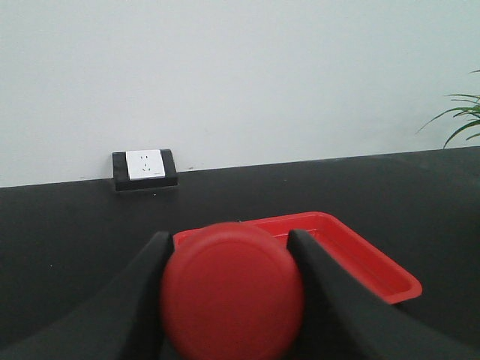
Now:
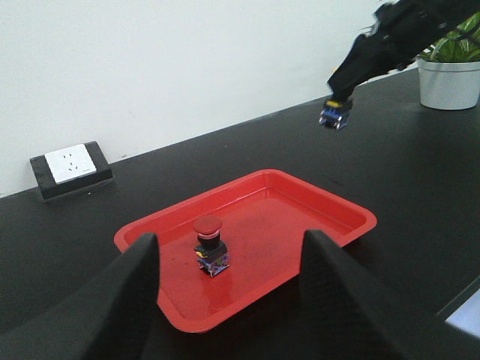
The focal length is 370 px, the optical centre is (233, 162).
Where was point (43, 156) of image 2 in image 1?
[124, 153]
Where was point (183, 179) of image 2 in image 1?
[239, 202]
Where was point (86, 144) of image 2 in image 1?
[162, 150]
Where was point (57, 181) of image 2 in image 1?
[130, 178]
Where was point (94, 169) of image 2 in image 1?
[163, 174]
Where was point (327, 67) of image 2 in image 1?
[403, 125]
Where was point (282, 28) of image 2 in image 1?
[365, 79]
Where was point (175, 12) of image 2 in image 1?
[268, 49]
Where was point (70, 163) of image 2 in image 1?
[145, 164]
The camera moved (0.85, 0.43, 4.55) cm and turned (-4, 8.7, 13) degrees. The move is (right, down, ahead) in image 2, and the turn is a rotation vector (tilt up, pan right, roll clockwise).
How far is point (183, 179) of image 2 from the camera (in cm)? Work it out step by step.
In image 1: (239, 202)
Lens distortion: small
With the camera's turn undone = (239, 202) rotated by (4, -8.7, -13) degrees = (189, 180)
Shift in x = 189 - 183 = 6 px, too small to triangulate
Estimated depth ≈ 79.6 cm
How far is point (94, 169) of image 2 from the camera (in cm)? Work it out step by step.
In image 1: (163, 174)
Lens distortion: small
With the camera's turn undone = (163, 174) rotated by (4, -8.7, -13) degrees = (105, 171)
Shift in x = 105 - 94 = 11 px
Pixels from centre = 105 - 233 = -128 px
Depth = (focal length × move right - pixels from centre × move ahead) / shift = (370 × 0.85 - (-128) × 4.55) / 11 = (314.5 - (-582.4)) / 11 = 896.9 / 11 = 81.5 cm
